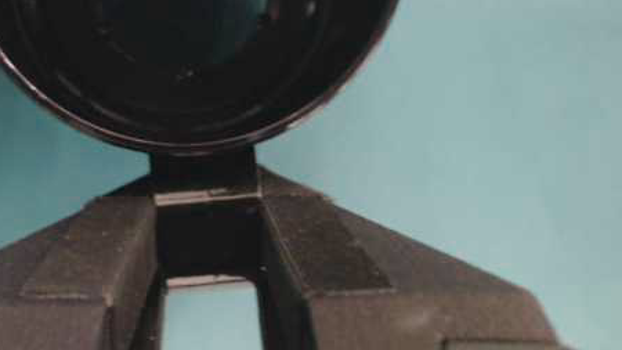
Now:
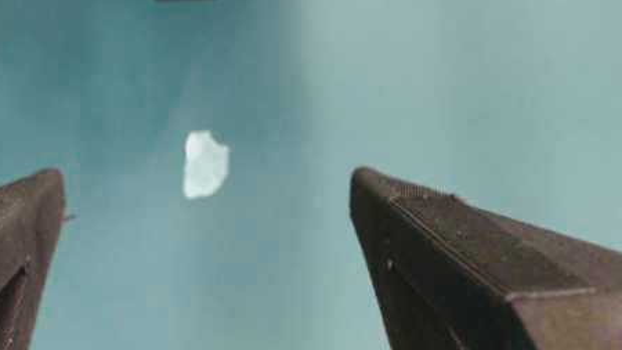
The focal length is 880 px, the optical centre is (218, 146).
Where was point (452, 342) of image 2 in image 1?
on the gripper
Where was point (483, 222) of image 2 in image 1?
on the gripper
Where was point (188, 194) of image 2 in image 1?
out of view
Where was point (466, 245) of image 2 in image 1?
on the gripper
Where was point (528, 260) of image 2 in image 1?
on the gripper
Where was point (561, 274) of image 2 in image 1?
on the gripper
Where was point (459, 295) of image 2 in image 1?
on the gripper
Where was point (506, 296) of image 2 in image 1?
on the gripper
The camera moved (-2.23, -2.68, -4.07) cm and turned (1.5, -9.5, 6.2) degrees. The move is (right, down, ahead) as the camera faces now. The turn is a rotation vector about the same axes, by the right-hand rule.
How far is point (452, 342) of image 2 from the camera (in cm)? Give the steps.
Match in image 1: it moves with the camera, so can't triangulate
Depth ≈ 13.4 cm
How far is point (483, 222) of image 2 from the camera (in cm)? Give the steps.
Match in image 1: it moves with the camera, so can't triangulate
Depth ≈ 12.7 cm
